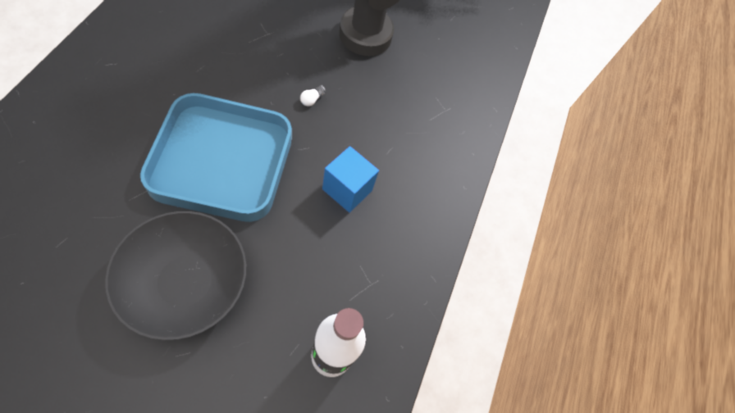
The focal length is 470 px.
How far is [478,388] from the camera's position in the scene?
129.4 centimetres

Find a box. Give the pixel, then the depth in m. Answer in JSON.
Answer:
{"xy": [349, 179], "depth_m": 0.738}

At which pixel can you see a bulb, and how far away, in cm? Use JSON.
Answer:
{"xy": [312, 95], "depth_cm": 85.5}

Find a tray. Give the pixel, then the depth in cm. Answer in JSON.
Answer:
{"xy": [218, 157], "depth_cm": 79.9}

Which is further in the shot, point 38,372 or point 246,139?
point 246,139

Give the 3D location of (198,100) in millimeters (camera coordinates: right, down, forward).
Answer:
(-294, -185, 821)

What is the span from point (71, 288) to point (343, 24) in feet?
2.16

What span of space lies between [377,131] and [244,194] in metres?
0.27

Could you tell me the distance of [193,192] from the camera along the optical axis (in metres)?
0.77

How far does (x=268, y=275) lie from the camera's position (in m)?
0.73

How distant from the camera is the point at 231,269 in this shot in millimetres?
705

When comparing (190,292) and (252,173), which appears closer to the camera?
(190,292)

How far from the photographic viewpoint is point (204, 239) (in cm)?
72.2

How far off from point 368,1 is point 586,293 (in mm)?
752

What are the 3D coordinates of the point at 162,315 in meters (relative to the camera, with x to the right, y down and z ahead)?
(-0.293, 0.156, 0.672)

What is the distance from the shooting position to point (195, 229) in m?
0.72

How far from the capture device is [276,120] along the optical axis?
0.83m

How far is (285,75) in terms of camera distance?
898 mm

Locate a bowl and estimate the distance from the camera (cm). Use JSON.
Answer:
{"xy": [175, 275], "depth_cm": 70.4}

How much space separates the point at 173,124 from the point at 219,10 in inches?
11.38

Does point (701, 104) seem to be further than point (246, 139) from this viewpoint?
Yes
